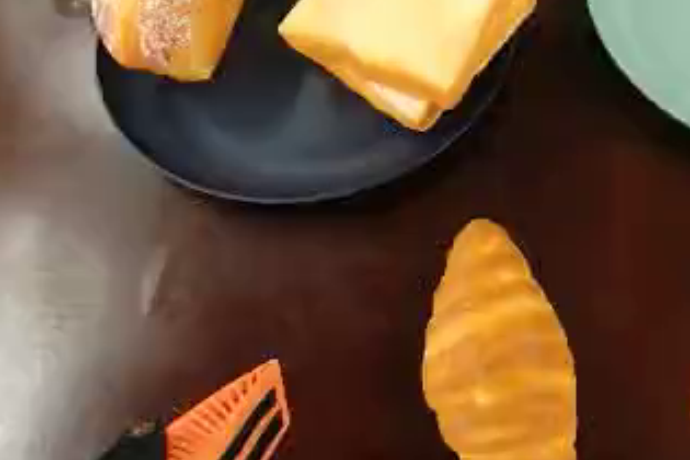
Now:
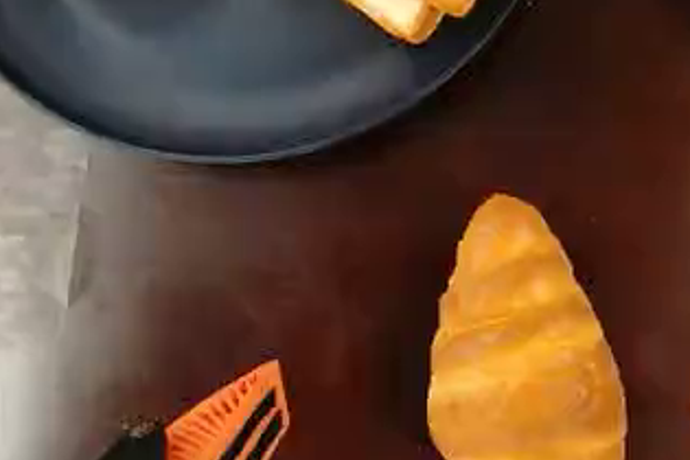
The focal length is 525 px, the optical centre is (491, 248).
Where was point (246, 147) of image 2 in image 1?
[300, 197]
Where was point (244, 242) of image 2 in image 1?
[289, 266]
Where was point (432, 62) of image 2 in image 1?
[432, 143]
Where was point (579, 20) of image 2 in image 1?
[532, 122]
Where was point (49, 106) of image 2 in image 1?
[166, 170]
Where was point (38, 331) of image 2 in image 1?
[119, 335]
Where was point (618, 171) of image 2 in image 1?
[563, 215]
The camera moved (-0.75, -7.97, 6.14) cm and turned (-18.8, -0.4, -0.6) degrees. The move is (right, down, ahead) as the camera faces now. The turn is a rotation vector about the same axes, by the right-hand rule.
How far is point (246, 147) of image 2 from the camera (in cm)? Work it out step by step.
Same point in image 1: (300, 197)
Lens distortion: small
Corrected for the turn = (300, 197) rotated by (18.8, 0.4, 0.6) degrees = (288, 9)
Parallax in y = 9 − 147 = -138 px
Pixels from centre = 9 − 248 = -239 px
Depth = (focal length × move down − pixels from centre × move ahead) ÷ parallax = (525 × (-7.97) − (-239) × 6.14) ÷ (-138) = (-4184.25 − (-1467.46)) ÷ (-138) = -2716.79 ÷ (-138) = 19.7 cm
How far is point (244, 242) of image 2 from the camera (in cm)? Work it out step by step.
Same point in image 1: (289, 266)
Lens distortion: small
Corrected for the turn = (289, 266) rotated by (18.8, 0.4, 0.6) degrees = (285, 87)
Parallax in y = 87 − 242 = -155 px
Pixels from centre = 87 − 248 = -161 px
Depth = (focal length × move down − pixels from centre × move ahead) ÷ parallax = (525 × (-7.97) − (-161) × 6.14) ÷ (-155) = (-4184.25 − (-988.54)) ÷ (-155) = -3195.71 ÷ (-155) = 20.6 cm
